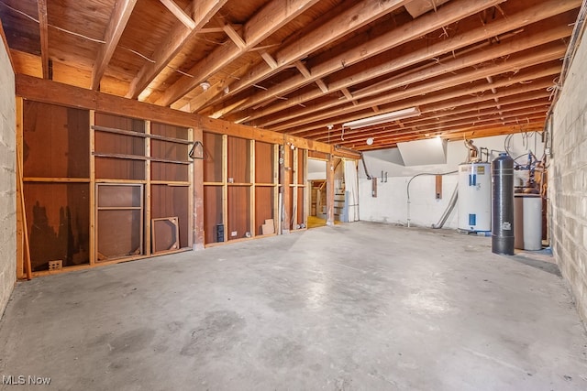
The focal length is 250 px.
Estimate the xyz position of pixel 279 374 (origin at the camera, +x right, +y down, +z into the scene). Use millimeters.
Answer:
(-77, 975, 1367)

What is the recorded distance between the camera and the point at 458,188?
6164 mm

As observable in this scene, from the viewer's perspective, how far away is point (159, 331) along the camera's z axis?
69.8 inches

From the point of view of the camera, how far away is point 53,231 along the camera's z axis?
10.2 ft

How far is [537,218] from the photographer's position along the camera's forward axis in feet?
13.6

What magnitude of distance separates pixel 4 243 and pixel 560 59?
19.0 feet

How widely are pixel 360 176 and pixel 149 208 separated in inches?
259

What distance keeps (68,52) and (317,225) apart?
607 cm

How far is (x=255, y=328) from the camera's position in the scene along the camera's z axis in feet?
5.99

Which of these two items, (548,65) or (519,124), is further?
(519,124)

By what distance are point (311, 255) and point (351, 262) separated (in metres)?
0.67

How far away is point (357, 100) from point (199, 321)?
3.73 metres

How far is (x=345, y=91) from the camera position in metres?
3.67

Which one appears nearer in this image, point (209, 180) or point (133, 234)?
point (133, 234)

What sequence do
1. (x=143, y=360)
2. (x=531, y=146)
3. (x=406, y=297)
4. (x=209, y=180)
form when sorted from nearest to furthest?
(x=143, y=360)
(x=406, y=297)
(x=209, y=180)
(x=531, y=146)

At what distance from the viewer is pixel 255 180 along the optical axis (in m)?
5.36

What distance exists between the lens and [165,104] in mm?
3838

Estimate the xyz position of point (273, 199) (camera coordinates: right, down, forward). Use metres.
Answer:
(-0.45, 0.08, 5.75)

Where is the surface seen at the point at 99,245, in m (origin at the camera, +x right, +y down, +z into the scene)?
(-2.63, 0.68, 3.42)

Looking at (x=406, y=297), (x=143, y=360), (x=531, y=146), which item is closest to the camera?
(x=143, y=360)

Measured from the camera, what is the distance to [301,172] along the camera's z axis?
655cm

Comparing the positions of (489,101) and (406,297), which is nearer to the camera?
(406,297)

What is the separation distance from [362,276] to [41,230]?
3.86 meters
